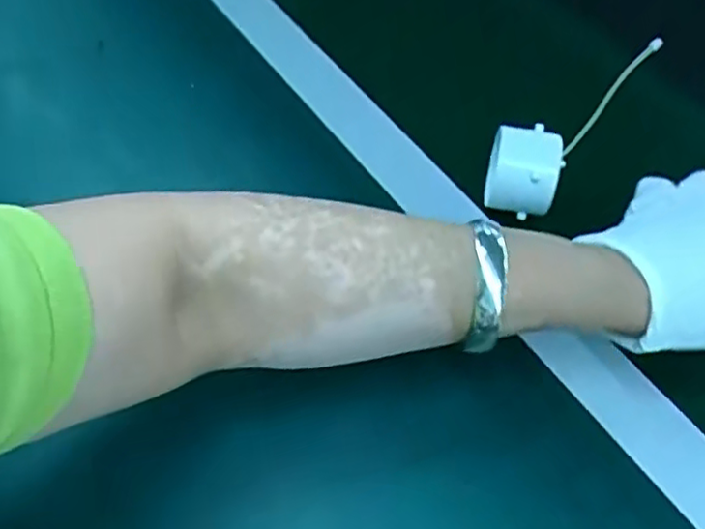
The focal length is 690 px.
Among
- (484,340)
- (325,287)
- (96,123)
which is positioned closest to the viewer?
(325,287)

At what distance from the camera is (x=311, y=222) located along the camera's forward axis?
30.1 cm

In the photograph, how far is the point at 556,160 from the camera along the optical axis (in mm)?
419

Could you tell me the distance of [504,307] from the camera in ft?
1.046

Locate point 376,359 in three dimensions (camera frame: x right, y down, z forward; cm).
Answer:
(1.2, 4.6, 33.7)

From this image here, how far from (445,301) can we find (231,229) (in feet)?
0.333

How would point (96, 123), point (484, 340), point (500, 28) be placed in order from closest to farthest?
point (484, 340) → point (96, 123) → point (500, 28)

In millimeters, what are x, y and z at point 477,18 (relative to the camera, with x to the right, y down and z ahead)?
(210, -413, 1160)

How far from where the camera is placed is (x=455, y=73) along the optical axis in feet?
4.216

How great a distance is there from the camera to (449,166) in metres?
1.460

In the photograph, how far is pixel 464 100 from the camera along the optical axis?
4.444ft

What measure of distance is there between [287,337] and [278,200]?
0.061m

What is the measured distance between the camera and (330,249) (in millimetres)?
297

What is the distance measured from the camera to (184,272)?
0.284 metres

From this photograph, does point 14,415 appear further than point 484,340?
No

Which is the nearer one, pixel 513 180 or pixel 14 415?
pixel 14 415

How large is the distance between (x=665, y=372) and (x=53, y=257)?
48.7 cm

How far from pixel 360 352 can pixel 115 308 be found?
0.114 m

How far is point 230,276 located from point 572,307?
6.16 inches

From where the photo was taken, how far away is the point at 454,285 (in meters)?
0.312

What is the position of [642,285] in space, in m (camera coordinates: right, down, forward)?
(0.135, 0.010, 0.323)

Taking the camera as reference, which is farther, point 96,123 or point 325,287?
point 96,123
